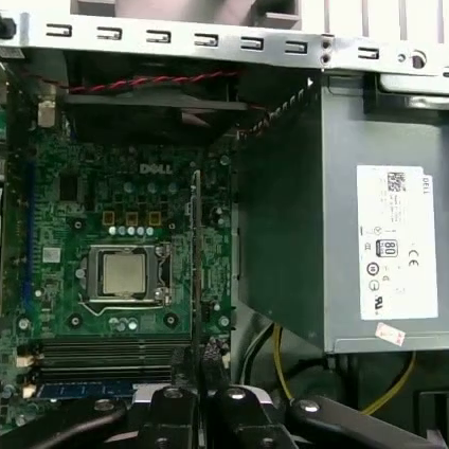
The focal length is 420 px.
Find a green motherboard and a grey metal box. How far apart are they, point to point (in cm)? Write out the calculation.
Green motherboard: pixel (55, 239), depth ~ 33.0 cm
Grey metal box: pixel (300, 276), depth ~ 23.5 cm
Offset across the image ~ 16.3 cm
Depth offset = 33.0 - 23.5 = 9.5 cm
Total distance = sqrt(offset across the image**2 + depth offset**2) = sqrt(16.3**2 + 9.5**2) = 18.9 cm
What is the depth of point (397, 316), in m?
0.211
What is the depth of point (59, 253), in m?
0.330
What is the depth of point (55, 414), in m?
0.105
